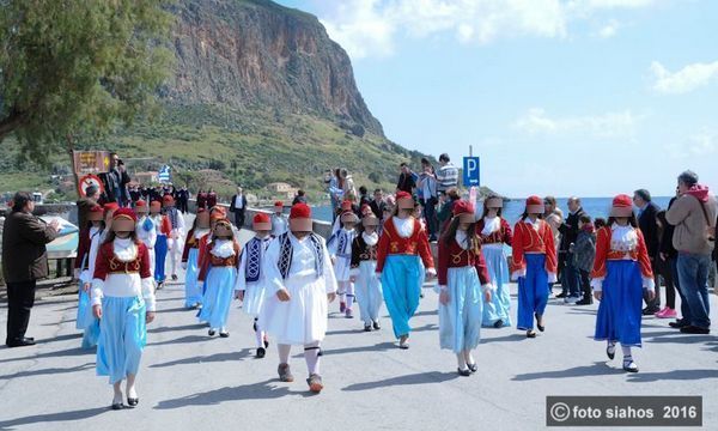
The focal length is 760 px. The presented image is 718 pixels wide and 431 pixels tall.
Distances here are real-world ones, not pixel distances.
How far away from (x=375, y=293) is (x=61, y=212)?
2772cm

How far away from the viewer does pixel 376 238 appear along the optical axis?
1231 centimetres

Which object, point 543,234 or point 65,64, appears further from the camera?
point 65,64

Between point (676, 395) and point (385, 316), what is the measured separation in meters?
6.26

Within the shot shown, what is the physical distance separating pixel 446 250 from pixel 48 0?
42.5ft

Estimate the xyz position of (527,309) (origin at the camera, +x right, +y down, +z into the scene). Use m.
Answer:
(2.41, 1.34, 10.84)

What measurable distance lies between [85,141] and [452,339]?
16.4 metres

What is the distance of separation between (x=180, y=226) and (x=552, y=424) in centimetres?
1405

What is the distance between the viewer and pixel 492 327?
38.4 feet

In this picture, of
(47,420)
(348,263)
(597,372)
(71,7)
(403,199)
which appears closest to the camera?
(47,420)

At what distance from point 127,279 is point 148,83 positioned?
14.0 meters

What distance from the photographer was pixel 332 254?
13898 mm

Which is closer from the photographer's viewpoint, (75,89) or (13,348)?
(13,348)

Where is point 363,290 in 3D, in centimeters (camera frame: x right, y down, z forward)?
(7, 116, 1178)

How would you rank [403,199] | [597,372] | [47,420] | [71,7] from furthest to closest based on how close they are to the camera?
[71,7]
[403,199]
[597,372]
[47,420]

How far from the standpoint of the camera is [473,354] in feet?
31.2

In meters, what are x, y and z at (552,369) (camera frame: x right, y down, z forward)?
(2.21, 1.76, 8.67)

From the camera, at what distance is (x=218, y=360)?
9.64 m

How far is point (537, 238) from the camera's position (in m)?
11.0

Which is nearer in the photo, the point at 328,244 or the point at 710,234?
the point at 710,234

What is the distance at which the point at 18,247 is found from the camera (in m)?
11.5

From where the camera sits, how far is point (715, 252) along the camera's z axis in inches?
385

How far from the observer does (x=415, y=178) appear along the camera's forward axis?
1997 cm
